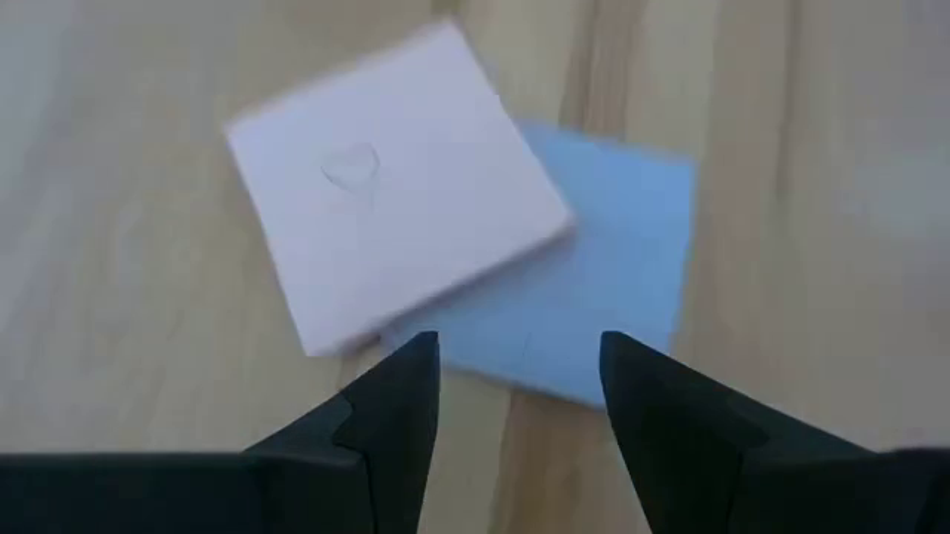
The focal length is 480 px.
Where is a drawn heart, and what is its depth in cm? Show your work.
Location: (351, 163)
Endpoints: (321, 168), (377, 168)
Size in pixels = 377 - 321 = 56 px
Actual size ~ 1.6 cm
Distance from the camera = focal length * actual size / size in pixels = 480 * 1.6 / 56 = 13.7 cm
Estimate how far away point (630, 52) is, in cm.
16.2
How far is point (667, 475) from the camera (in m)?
0.077
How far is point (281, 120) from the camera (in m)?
0.142
